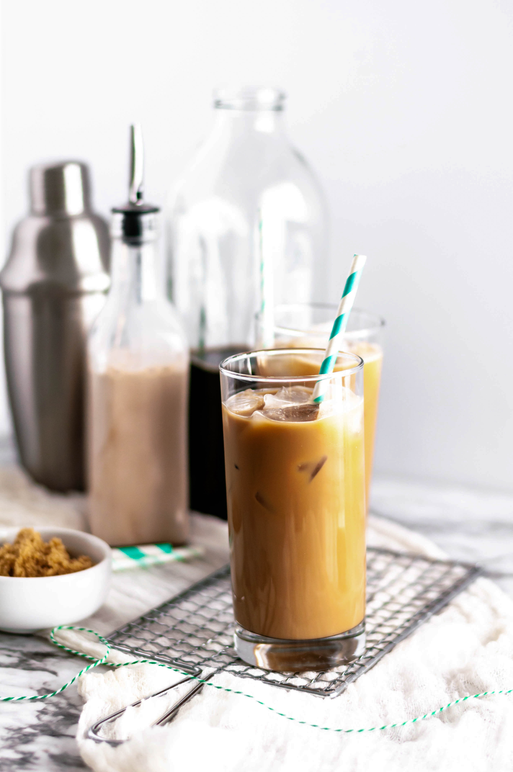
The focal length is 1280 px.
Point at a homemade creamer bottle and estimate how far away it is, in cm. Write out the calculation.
Pixel: (137, 389)
Endpoints: (137, 127), (140, 543)
Size in the image = √((140 − 137)² + (543 − 127)²) = 416 px
True size ≈ 24.5 cm
Depth = focal length × true size ÷ size in the image = 1280 × 24.5 ÷ 416 = 75.4 cm
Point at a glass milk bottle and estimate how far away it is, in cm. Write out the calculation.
Pixel: (238, 254)
Endpoints: (201, 510), (266, 90)
Size in the image = √((266 − 201)² + (510 − 90)²) = 425 px
True size ≈ 26.4 cm
Depth = focal length × true size ÷ size in the image = 1280 × 26.4 ÷ 425 = 79.5 cm
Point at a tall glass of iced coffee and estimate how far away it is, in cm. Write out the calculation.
Pixel: (294, 507)
Endpoints: (287, 350), (303, 669)
Size in the image = √((303 − 287)² + (669 − 350)²) = 319 px
True size ≈ 15.0 cm
Depth = focal length × true size ÷ size in the image = 1280 × 15.0 ÷ 319 = 60.2 cm
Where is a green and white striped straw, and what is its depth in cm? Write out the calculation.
Pixel: (339, 326)
Endpoints: (316, 401), (361, 255)
Size in the image = √((361 − 316)² + (401 − 255)²) = 153 px
True size ≈ 7.1 cm
Depth = focal length × true size ÷ size in the image = 1280 × 7.1 ÷ 153 = 59.4 cm
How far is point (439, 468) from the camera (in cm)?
88.6
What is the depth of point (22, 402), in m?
0.83
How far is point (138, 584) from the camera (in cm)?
70.5
